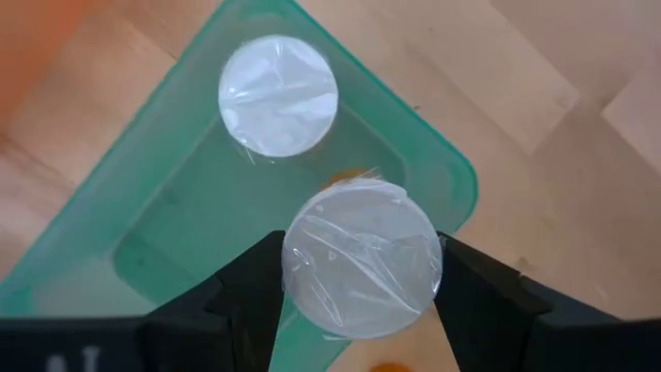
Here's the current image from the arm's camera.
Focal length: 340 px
In this image, is the white cap at column 279, row 86 narrower than 0.1 metres? (yes/no) Answer: yes
Please tell me the depth of the white cap at column 279, row 86 as seen from the camera. In metres, please. Roughly is fine. Answer: around 0.12 metres
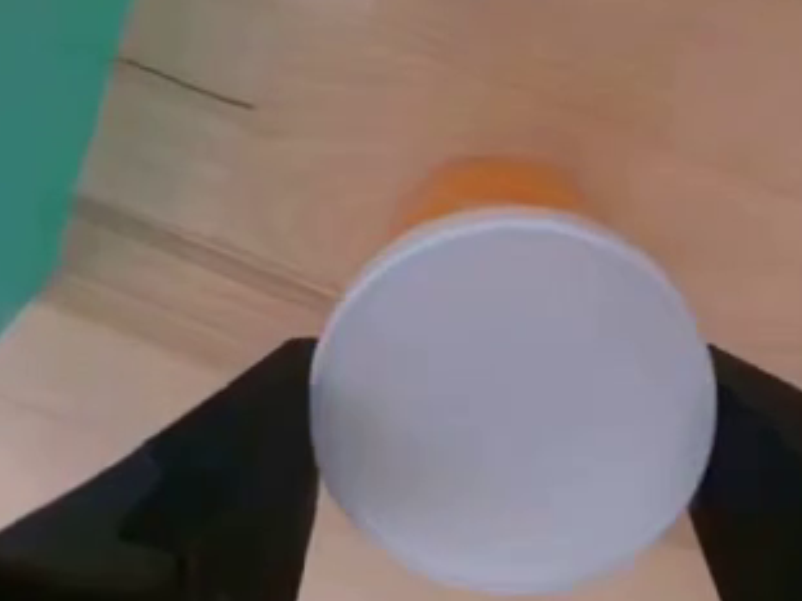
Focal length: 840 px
Please tell me the depth of the white cap at column 517, row 372 as seen from the camera. In metres, please. Roughly is fine. Answer: around 0.09 metres
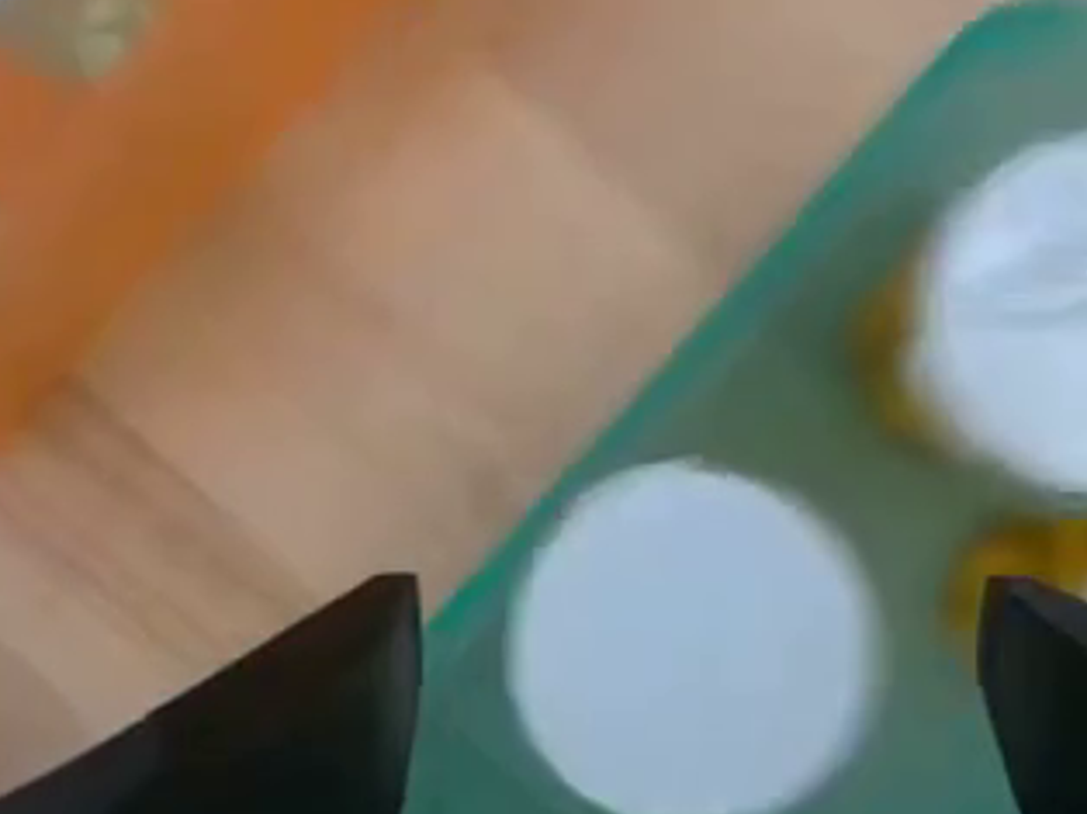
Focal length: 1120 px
Please tell me the depth of the white cap at column 697, row 614 as seen from the camera. In metres, please. Roughly is fine. Answer: around 0.13 metres
